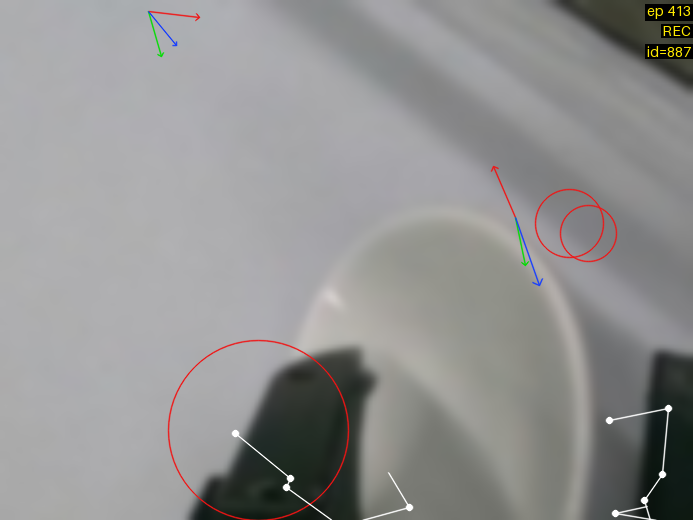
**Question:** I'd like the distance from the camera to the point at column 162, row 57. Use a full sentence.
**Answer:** The point at column 162, row 57 sits 6.3 in from the camera.

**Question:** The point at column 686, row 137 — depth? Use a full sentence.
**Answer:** Looking through the camera, the point at column 686, row 137 is about 5.1 in away.

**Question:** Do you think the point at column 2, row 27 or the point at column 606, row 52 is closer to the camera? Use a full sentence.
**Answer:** In the depth comparison of the point at column 2, row 27 and the point at column 606, row 52, the closer one is the point at column 606, row 52.

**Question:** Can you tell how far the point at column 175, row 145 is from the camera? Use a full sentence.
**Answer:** The z-distance from the camera to the point at column 175, row 145 is 5.8 in.

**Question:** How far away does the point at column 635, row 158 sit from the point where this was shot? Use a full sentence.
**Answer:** As far as I can tell, the point at column 635, row 158 is 5.1 in from the camera.

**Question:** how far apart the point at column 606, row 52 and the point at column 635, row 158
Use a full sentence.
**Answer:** As the crow flies, the point at column 606, row 52 to the point at column 635, row 158 is 0.8 in.

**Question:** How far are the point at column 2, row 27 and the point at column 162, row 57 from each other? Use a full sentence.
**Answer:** As the crow flies, the point at column 2, row 27 to the point at column 162, row 57 is 1.3 in.

